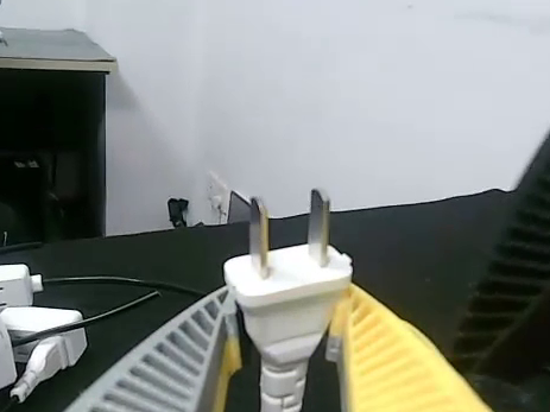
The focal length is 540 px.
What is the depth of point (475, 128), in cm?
71.6
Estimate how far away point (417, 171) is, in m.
0.818
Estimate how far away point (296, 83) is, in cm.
103.7
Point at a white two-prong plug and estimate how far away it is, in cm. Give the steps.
Pixel: (280, 278)
Opposite edges: (243, 316), (347, 288)
Size in the image = sqrt((347 - 243)^2 + (316 - 288)^2) = 108 px
Physical size ≈ 2.3 cm
Distance from the camera = focal length * physical size / size in the image = 540 * 2.3 / 108 = 11.5 cm
